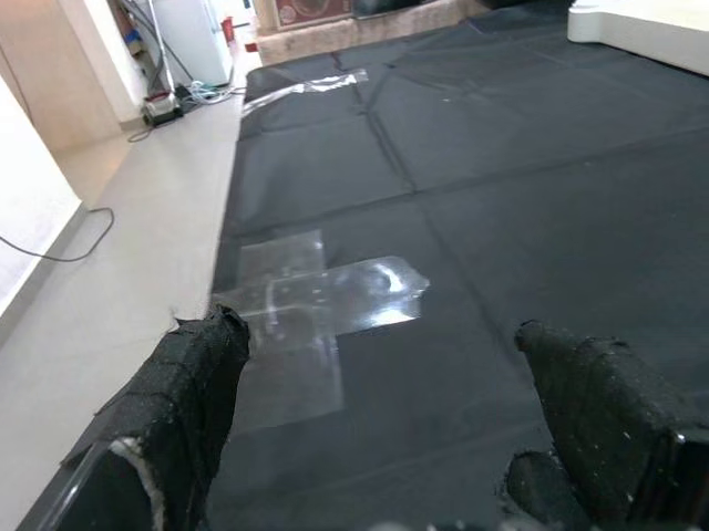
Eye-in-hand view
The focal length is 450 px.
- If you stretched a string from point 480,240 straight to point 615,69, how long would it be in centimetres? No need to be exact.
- Around 35 cm.
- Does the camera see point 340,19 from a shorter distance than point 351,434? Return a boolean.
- False
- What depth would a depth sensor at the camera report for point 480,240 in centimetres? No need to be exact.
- Around 29 cm.
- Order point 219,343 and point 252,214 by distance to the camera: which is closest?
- Point 219,343.
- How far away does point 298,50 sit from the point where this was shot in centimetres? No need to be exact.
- Around 112 cm.
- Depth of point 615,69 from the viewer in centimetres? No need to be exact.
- Around 50 cm.
